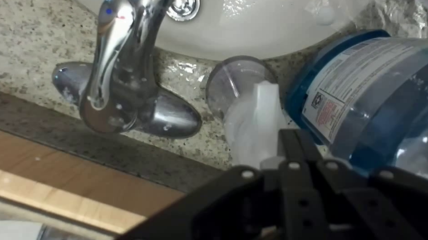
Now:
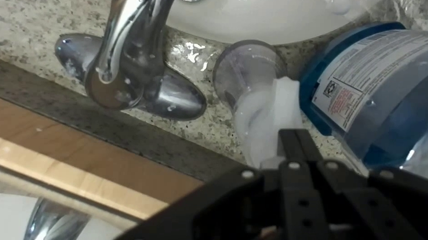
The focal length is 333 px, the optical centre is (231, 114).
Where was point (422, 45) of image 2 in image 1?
[399, 54]
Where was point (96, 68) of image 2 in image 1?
[88, 97]
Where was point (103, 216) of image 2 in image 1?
[102, 239]
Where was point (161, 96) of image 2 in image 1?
[156, 116]
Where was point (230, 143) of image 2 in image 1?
[228, 157]
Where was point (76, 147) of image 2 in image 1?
[74, 173]
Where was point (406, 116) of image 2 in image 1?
[383, 126]
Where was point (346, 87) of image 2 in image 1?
[330, 98]
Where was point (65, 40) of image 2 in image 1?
[61, 69]
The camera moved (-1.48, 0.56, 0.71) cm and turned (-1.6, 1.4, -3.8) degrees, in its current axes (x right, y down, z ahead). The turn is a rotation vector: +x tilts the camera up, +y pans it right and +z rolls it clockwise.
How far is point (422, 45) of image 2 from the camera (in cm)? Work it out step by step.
In image 1: (399, 54)
Lens distortion: small
Corrected for the turn = (399, 54) rotated by (1.6, -1.4, 3.8) degrees = (394, 56)
Parallax in x = 394 - 422 = -28 px
Pixels from centre = 394 - 231 = 163 px
Depth = (focal length * move right - pixels from centre * move ahead) / parallax = (333 * (-1.48) - 163 * 0.71) / (-28) = (-492.84 - 115.73) / (-28) = -608.57 / (-28) = 21.7 cm
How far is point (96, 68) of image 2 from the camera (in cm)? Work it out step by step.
In image 1: (88, 97)
Lens distortion: small
Corrected for the turn = (88, 97) rotated by (1.6, -1.4, 3.8) degrees = (80, 78)
Parallax in x = 80 - 96 = -16 px
Pixels from centre = 80 - 231 = -151 px
Depth = (focal length * move right - pixels from centre * move ahead) / parallax = (333 * (-1.48) - (-151) * 0.71) / (-16) = (-492.84 - (-107.21)) / (-16) = -385.63 / (-16) = 24.1 cm
